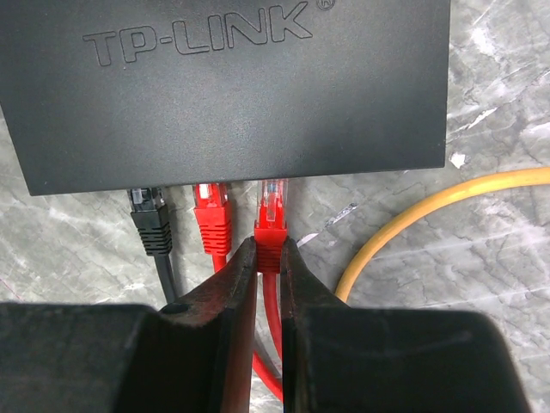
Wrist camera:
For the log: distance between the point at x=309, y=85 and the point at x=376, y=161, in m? 0.033 m.
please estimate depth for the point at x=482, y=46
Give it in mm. 120 mm.
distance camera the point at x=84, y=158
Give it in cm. 12.8 cm.
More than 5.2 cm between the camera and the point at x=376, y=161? Yes.
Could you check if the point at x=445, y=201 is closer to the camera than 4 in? No.
